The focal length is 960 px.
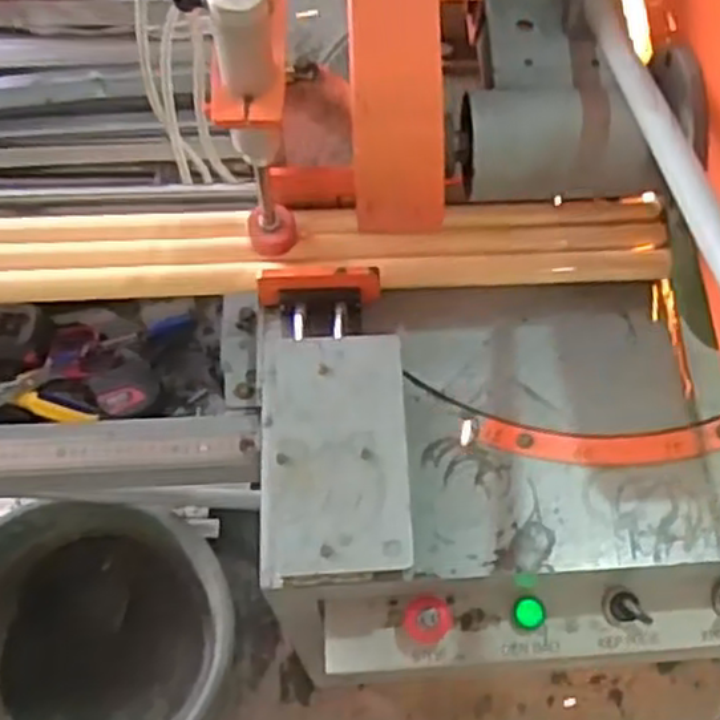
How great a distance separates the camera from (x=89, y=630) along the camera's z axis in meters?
1.459

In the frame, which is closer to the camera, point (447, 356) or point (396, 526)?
point (396, 526)

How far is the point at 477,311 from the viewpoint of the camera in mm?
865

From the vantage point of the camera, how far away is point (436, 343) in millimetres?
848

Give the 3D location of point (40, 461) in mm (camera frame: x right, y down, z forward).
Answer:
(-285, 92, 889)

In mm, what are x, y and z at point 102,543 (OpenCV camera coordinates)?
(-384, 278, 1481)

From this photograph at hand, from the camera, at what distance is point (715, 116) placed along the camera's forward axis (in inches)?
25.67

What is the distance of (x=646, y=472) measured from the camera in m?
0.800

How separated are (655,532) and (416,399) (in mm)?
229

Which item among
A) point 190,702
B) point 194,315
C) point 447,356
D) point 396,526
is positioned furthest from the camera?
point 190,702

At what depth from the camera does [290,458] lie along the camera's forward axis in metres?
0.780

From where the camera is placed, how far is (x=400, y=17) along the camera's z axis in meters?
0.664

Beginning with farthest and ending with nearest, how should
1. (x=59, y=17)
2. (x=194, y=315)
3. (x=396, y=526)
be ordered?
(x=59, y=17)
(x=194, y=315)
(x=396, y=526)

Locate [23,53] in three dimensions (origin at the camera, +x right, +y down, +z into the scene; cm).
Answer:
(-61.7, -56.5, 182.7)

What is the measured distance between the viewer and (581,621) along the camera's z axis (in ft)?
2.751

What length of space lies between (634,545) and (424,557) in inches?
6.81

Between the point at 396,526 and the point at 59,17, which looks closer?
the point at 396,526

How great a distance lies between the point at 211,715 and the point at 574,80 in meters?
1.046

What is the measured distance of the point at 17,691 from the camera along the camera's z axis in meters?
1.454

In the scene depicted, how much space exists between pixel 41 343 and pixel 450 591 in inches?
18.12

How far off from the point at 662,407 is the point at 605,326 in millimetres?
91

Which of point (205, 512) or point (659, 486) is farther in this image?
point (205, 512)

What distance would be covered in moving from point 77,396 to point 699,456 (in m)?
0.578
